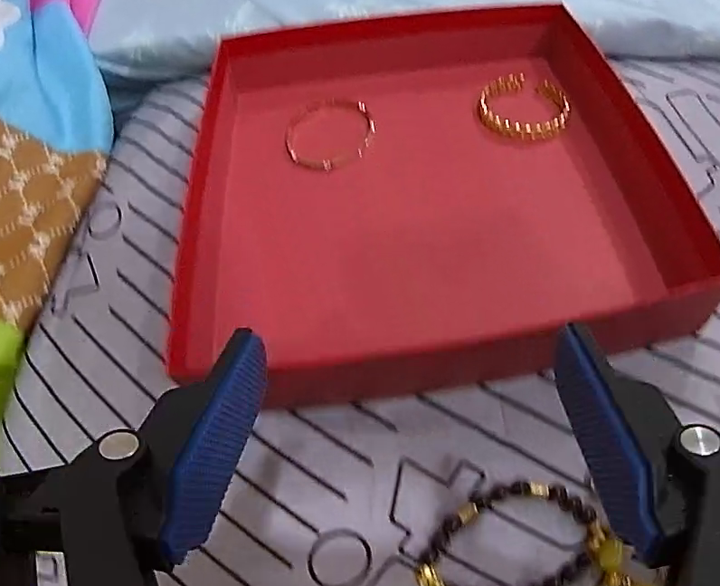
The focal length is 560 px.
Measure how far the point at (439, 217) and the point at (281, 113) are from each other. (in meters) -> 0.137 m
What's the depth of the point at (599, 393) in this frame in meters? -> 0.093 m
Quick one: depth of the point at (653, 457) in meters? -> 0.076 m
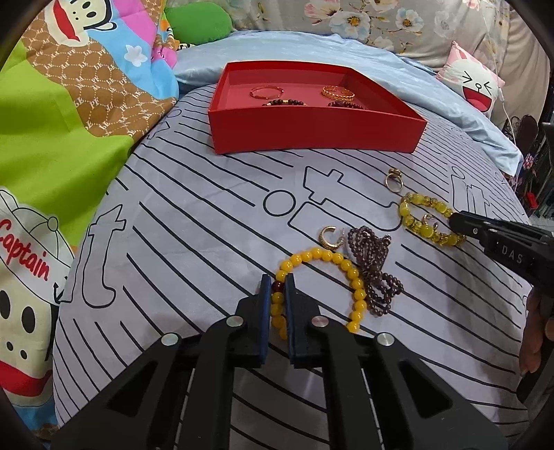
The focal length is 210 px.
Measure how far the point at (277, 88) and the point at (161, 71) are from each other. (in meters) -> 0.242 m
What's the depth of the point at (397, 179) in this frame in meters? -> 0.190 m
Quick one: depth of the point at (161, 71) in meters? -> 0.295 m
